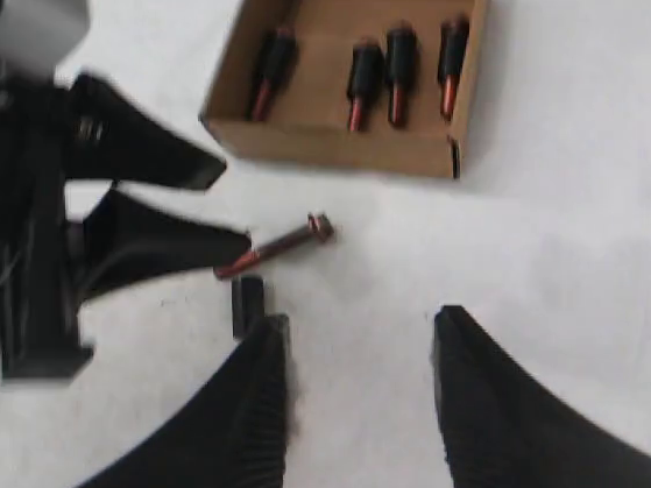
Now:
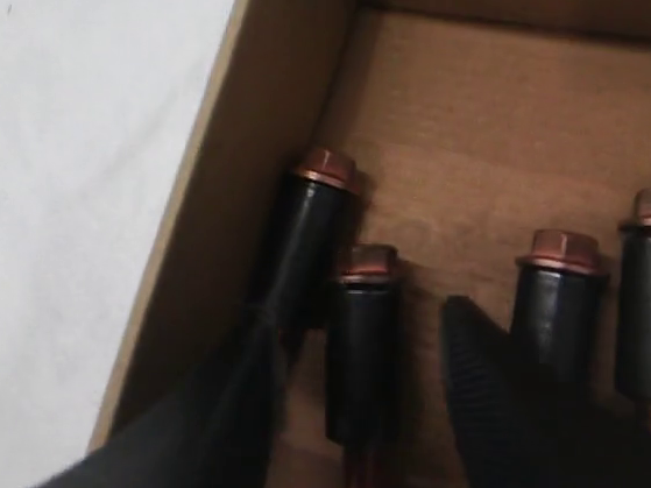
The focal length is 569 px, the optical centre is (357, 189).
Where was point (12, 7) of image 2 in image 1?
out of view
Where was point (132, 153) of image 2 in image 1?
[190, 48]
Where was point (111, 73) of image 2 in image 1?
[177, 19]
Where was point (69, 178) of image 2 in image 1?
[160, 61]
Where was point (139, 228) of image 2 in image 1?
[196, 76]
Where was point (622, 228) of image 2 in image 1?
[386, 42]
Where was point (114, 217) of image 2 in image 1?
[184, 73]
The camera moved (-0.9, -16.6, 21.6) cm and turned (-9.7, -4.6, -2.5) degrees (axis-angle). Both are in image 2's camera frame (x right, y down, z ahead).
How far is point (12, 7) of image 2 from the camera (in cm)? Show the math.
Same point in image 1: out of view, so can't triangulate
Depth by eye ≈ 22.0 cm
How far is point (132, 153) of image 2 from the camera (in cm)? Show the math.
Same point in image 1: (190, 48)
Lens distortion: small
With the camera's turn undone = (190, 48) rotated by (9.7, 4.6, 2.5) degrees = (239, -62)
Disparity in y = -62 - 153 = -215 px
Pixels from centre = -62 - 189 = -251 px
Depth = (focal length * move down - pixels from centre * move ahead) / disparity = (569 * (-16.6) - (-251) * 21.6) / (-215) = (-9445.4 - (-5421.6)) / (-215) = -4023.8 / (-215) = 18.7 cm
